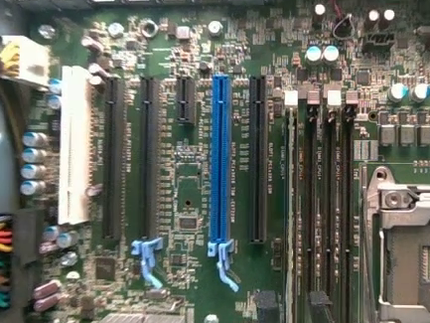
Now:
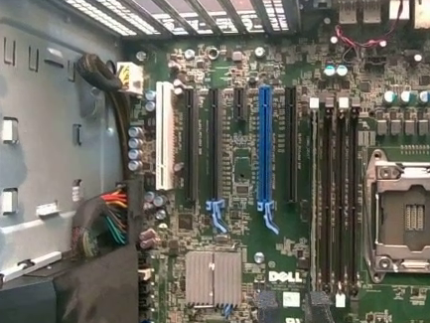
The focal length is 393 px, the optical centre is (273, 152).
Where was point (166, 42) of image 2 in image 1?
[86, 14]
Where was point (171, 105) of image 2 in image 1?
[86, 102]
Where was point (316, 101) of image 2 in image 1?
[294, 96]
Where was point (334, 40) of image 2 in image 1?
[320, 10]
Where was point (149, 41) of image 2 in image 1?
[62, 12]
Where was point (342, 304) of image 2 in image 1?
out of view
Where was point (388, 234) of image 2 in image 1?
[397, 288]
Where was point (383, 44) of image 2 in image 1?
[390, 16]
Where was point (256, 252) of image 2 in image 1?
[207, 315]
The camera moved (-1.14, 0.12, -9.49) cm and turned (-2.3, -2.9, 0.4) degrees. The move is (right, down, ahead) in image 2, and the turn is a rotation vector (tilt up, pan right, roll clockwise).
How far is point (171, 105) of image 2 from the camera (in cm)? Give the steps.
Match in image 1: (86, 102)
Lens distortion: small
With the camera's turn undone = (86, 102) rotated by (2.3, 2.9, -0.4) degrees = (108, 88)
Disparity in x = 108 − 171 = -63 px
Pixels from centre = 108 − 273 = -165 px
Depth = (focal length × move right − pixels from centre × move ahead) / disparity = (393 × (-1.14) − (-165) × (-9.49)) / (-63) = (-448.02 − 1565.85) / (-63) = -2013.87 / (-63) = 32.0 cm
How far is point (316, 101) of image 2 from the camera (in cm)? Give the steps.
Match in image 1: (294, 96)
Lens distortion: small
With the camera's turn undone = (294, 96) rotated by (2.3, 2.9, -0.4) degrees = (314, 79)
Disparity in y = 79 − 101 = -22 px
Pixels from centre = 79 − 152 = -73 px
Depth = (focal length × move down − pixels from centre × move ahead) / disparity = (393 × 0.12 − (-73) × (-9.49)) / (-22) = (47.16 − 692.77) / (-22) = -645.61 / (-22) = 29.3 cm
